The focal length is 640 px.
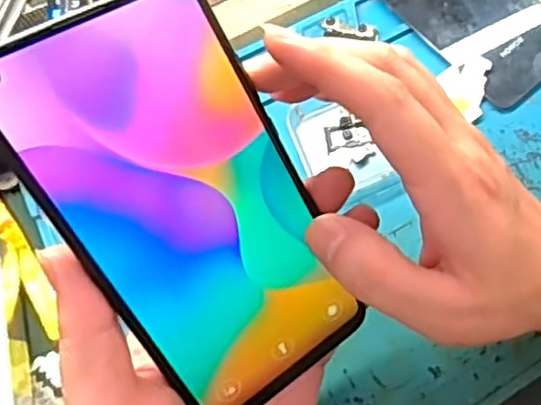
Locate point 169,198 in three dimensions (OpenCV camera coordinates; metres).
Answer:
(-0.031, -0.002, 0.240)

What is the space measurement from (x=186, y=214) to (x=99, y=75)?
0.179ft

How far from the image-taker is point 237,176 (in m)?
0.25

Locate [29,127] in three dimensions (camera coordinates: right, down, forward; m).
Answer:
(-0.068, -0.024, 0.221)

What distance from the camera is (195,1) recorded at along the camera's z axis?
22.6cm

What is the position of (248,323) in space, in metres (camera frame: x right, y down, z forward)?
(-0.005, 0.045, 0.263)

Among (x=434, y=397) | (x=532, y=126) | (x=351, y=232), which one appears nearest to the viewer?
(x=351, y=232)

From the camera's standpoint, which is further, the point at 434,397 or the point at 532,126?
the point at 532,126

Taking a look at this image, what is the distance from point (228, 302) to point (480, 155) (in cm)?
10.8

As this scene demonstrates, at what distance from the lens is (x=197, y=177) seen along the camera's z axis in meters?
0.24

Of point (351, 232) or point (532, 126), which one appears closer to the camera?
point (351, 232)

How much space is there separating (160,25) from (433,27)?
206 mm

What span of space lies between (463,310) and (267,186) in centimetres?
8.6

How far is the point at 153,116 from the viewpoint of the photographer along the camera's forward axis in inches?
9.13

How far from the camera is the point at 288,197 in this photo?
25.5cm

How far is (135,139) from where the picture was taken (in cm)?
23.2

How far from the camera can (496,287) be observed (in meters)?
0.23

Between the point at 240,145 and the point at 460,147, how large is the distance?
3.14 inches

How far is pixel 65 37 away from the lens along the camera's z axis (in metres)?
0.22

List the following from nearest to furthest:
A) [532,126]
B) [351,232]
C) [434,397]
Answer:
[351,232] < [434,397] < [532,126]

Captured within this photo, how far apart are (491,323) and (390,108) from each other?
0.09 m

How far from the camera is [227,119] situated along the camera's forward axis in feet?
0.79
